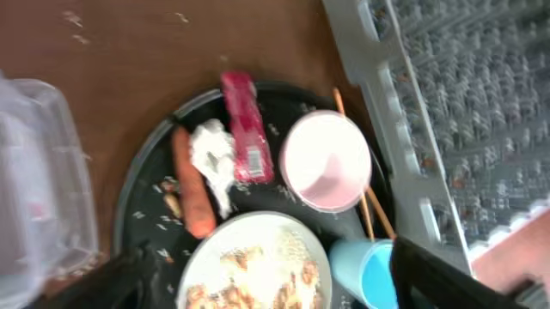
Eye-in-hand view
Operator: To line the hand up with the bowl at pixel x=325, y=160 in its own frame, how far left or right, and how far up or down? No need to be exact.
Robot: 7 cm to the right and 11 cm down
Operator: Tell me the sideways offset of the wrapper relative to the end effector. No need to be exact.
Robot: 4 cm to the left
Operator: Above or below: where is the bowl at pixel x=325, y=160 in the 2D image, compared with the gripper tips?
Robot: Above
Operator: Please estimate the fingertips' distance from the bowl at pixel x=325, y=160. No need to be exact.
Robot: Approximately 31 cm
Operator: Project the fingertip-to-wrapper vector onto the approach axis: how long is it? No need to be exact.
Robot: Approximately 24 cm
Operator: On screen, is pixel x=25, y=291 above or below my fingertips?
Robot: Below
